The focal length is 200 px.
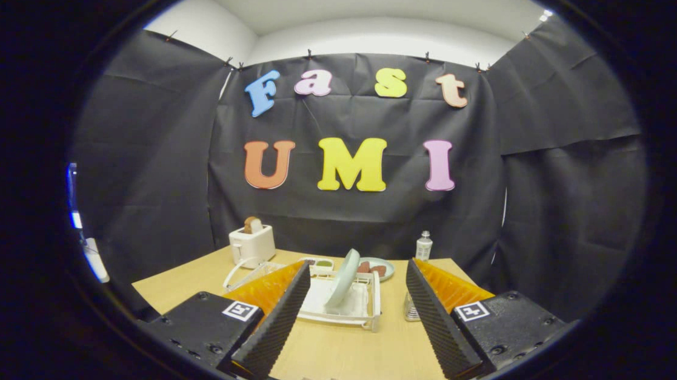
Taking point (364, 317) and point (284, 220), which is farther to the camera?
point (284, 220)

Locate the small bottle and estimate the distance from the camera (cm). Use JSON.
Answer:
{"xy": [423, 245], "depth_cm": 61.7}

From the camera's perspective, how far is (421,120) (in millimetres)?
887

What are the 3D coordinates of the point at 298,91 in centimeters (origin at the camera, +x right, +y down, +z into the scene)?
(-24.6, -64.3, 96.6)

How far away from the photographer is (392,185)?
0.915m

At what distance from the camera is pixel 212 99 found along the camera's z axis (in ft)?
3.018

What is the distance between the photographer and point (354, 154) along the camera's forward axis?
948 millimetres

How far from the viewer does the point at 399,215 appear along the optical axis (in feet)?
2.950

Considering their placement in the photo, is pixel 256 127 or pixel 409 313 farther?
pixel 256 127

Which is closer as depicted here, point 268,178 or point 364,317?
point 364,317

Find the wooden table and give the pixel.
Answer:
(355, 351)

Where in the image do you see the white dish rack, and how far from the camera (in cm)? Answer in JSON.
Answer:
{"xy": [367, 311], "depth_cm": 43.2}

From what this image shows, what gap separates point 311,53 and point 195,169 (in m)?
1.088

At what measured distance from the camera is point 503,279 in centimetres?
62.0

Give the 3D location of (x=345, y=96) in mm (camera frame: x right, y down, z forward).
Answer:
(26, -580, 944)

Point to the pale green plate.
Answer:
[342,279]

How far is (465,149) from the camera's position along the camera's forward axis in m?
0.842

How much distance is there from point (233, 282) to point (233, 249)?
15.4cm

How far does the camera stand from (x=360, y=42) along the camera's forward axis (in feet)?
3.045

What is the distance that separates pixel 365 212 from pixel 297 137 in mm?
556

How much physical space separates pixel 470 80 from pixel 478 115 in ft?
1.060
